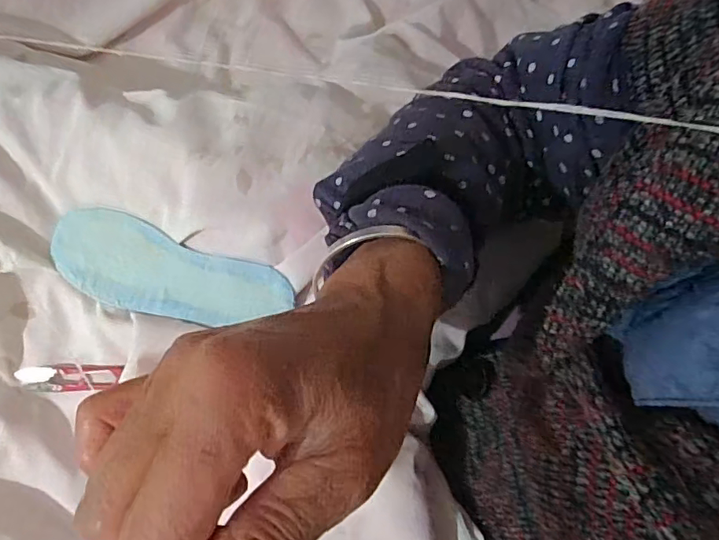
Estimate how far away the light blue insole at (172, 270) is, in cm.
46.6
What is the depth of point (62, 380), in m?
0.459
